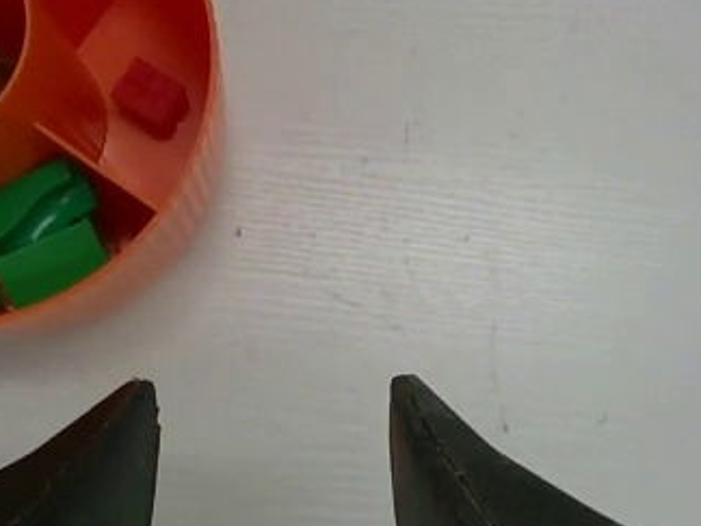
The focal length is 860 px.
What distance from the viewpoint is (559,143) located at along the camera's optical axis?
1.113 feet

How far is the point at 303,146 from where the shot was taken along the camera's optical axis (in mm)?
330

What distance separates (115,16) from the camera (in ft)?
0.990

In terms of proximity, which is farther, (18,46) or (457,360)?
(457,360)

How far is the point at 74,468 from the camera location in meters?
0.098

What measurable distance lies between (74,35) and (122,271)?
0.340ft

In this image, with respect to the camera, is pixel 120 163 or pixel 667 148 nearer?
pixel 120 163

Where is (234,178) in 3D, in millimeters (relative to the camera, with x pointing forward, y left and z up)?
(326, 44, 32)

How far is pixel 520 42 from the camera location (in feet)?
1.125

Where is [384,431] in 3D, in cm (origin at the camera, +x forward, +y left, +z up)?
(31.9, -1.2, -6.3)

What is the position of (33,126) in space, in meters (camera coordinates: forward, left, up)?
(0.227, 0.086, 0.037)

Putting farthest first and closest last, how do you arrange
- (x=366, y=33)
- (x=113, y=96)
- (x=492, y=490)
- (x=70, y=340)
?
(x=366, y=33) → (x=70, y=340) → (x=113, y=96) → (x=492, y=490)

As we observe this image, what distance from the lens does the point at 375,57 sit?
0.337 meters

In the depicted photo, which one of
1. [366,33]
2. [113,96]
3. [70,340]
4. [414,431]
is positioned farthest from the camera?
[366,33]

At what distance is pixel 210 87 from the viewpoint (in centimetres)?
23.3

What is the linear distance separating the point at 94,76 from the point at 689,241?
0.232m

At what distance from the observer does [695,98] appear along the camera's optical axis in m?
0.347

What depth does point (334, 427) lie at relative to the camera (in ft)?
1.043

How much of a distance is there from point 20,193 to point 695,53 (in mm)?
263

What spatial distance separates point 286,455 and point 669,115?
0.200m

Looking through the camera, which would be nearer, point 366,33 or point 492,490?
point 492,490

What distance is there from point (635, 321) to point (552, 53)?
0.360 feet

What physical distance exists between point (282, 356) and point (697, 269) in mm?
164
